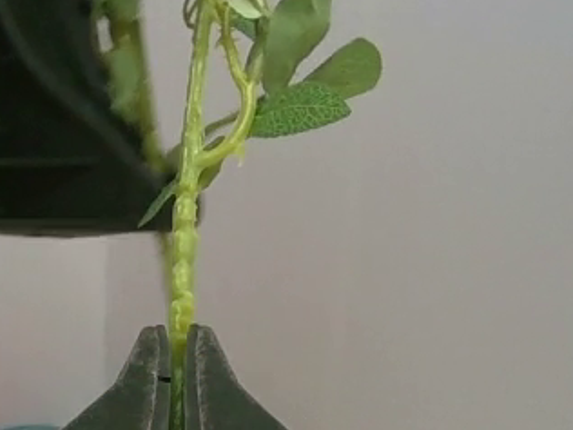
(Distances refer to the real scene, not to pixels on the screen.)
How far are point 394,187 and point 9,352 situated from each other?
1.719 ft

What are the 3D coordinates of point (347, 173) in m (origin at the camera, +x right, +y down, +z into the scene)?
(0.055, -0.039, 0.696)

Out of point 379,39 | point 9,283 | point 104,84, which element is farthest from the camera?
point 9,283

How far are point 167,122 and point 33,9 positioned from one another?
585 mm

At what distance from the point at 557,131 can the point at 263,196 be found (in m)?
0.301

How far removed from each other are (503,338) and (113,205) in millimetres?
456

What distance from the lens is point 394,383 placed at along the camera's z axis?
68.1 centimetres

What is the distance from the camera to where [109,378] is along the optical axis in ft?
3.240

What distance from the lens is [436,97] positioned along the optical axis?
63.5 centimetres

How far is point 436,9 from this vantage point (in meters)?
0.630

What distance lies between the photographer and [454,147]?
62.7 centimetres

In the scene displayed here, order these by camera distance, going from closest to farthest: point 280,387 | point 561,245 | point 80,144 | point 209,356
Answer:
point 209,356 → point 80,144 → point 561,245 → point 280,387

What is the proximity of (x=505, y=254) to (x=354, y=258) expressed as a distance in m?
0.147

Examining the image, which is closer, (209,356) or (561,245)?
(209,356)

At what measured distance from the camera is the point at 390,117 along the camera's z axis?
66.2 centimetres

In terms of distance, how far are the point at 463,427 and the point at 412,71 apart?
0.313 m

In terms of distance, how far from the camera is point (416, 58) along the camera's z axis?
0.643 m

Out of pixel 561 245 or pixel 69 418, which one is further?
pixel 69 418

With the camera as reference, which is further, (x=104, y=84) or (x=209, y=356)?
(x=104, y=84)

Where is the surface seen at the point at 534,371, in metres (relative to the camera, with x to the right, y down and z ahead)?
(0.196, 0.126, 0.595)

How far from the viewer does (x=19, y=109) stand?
0.251m

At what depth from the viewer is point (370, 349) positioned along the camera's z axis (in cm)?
69.4

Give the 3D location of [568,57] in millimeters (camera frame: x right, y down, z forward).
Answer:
(207, -116, 567)
